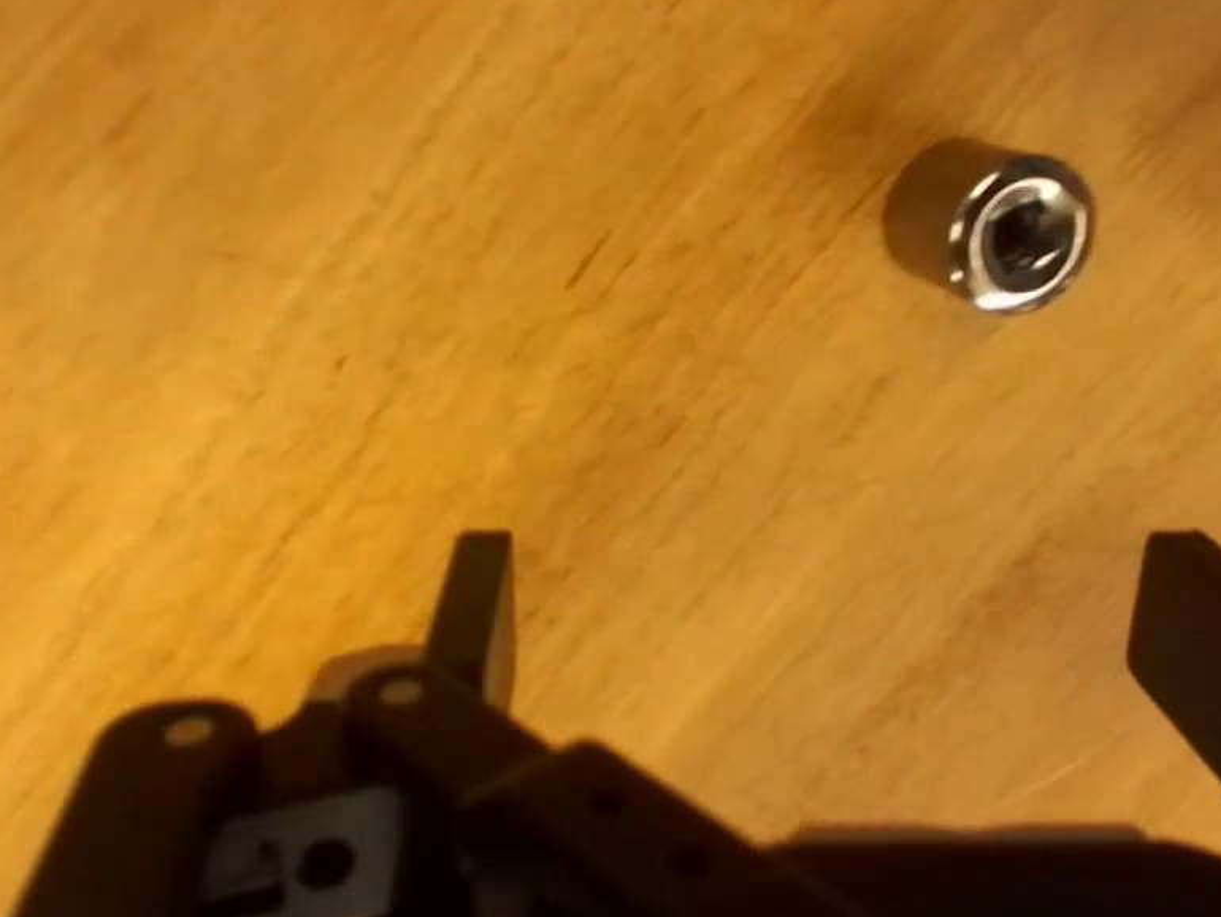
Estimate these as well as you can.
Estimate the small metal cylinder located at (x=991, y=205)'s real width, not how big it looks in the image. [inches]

1.4

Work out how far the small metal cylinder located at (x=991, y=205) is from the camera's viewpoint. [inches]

7.7

